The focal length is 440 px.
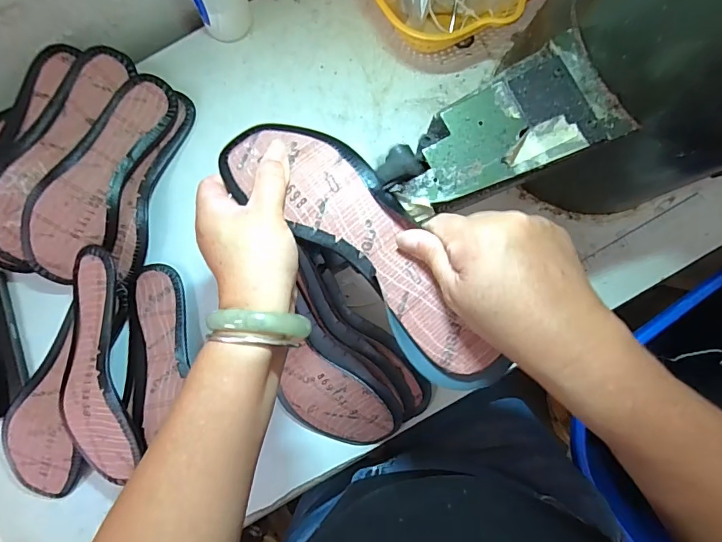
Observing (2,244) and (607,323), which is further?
(2,244)

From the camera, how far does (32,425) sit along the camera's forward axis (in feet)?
1.456

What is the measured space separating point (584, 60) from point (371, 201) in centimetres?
18.6

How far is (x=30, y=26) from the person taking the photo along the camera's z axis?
1.405ft

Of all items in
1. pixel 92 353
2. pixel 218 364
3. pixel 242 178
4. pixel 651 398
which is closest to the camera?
pixel 651 398

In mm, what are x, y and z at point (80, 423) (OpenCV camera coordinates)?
(-278, 150, 432)

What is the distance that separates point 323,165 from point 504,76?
15.0 cm

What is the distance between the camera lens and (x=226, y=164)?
335 mm

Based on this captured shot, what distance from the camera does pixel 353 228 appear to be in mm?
307

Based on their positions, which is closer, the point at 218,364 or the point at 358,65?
the point at 218,364

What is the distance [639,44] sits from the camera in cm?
28.1

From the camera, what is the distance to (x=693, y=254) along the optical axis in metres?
0.486

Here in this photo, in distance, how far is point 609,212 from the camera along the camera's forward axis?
493mm

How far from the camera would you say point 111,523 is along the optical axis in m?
0.243

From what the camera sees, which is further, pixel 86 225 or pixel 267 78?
pixel 267 78

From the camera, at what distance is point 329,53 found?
0.515m

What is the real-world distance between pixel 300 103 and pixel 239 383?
13.97 inches

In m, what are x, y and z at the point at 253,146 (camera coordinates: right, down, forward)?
(-0.083, -0.095, 0.336)

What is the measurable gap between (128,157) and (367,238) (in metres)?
0.309

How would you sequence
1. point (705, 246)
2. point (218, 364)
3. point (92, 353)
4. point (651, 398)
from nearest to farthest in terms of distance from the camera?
point (651, 398), point (218, 364), point (92, 353), point (705, 246)

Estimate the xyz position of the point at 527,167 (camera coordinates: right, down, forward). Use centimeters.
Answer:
(11.9, -7.4, 31.6)

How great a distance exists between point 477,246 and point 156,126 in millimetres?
395

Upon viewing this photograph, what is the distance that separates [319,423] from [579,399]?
0.984 ft
